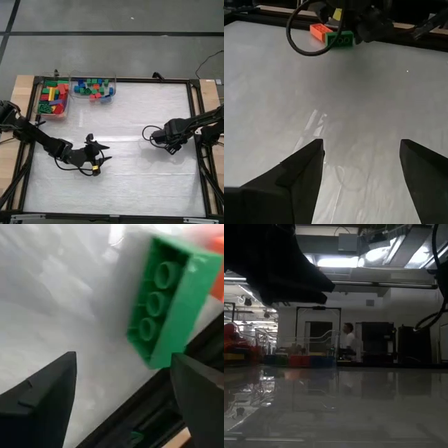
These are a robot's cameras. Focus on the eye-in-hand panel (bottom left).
Seen from my wrist camera, is the black frame rail at pixel (161, 413) above or below my line, and how far?
Down 0.082 metres
sideways move needed to align with the green block at pixel (171, 296)?
Right 0.023 metres
Quick one: lateral offset from the jaws to the black frame rail at pixel (161, 413)?
Right 0.037 metres
how far forward along the approach axis is the black frame rail at pixel (161, 413) relative to the finger tips
Approximately 0.053 metres
How far in front of the end effector tip, along its axis, is the green block at pixel (171, 296)?
Approximately 0.013 metres
